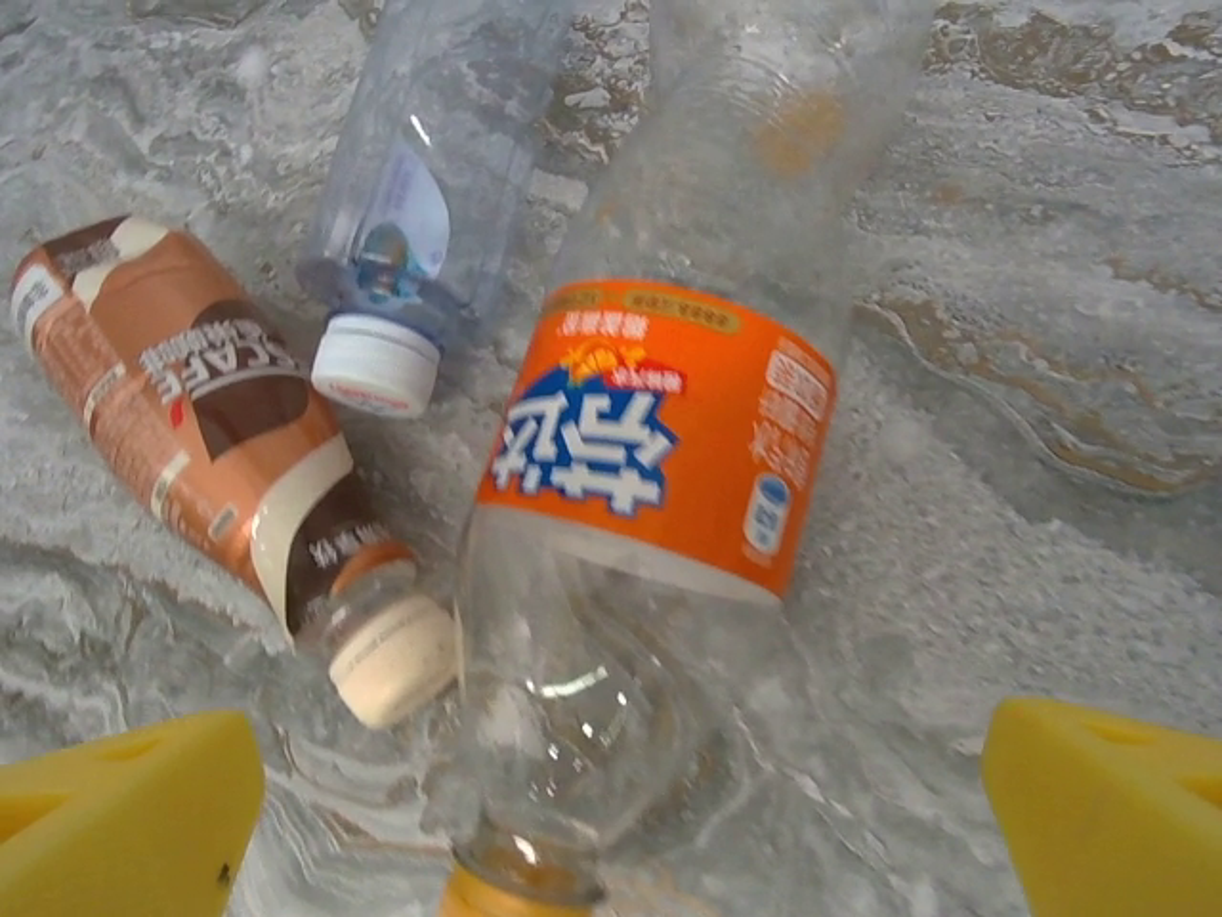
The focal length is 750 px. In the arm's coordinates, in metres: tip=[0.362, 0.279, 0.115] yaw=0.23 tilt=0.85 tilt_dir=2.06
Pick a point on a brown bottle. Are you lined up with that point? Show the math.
Brown bottle: at (180, 381)
Going straight down, the gripper lands at: (735, 744)
Offset right in the image ~ -0.126 m
Offset up in the image ~ 0.087 m
Image right, in the arm's axes = (cos(yaw), sin(yaw)) = (cos(0.23), sin(0.23)) = (0.974, 0.228)
Image up, in the arm's axes = (-sin(yaw), cos(yaw)) = (-0.228, 0.974)
Move = offset right * image right + offset up * image up = -0.126 * (0.974, 0.228) + 0.087 * (-0.228, 0.974) = (-0.143, 0.056) m
Goal = tip + move = (0.362, 0.279) + (-0.143, 0.056) = (0.219, 0.335) m
Length of the move = sqrt((-0.143)**2 + 0.056**2) = 0.154 m
Lined up (within 0.02 m)? 0.154 >= 0.02, so no
